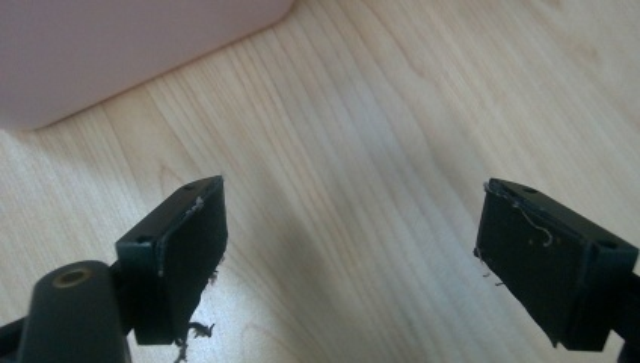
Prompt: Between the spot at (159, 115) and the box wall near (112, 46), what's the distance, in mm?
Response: 32 millimetres

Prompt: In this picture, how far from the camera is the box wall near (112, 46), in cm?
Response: 12 centimetres

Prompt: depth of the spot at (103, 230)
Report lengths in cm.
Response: 13 centimetres

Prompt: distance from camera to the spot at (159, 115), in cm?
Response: 14 centimetres

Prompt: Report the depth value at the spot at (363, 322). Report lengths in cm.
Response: 14 centimetres

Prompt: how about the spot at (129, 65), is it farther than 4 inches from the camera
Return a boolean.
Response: True

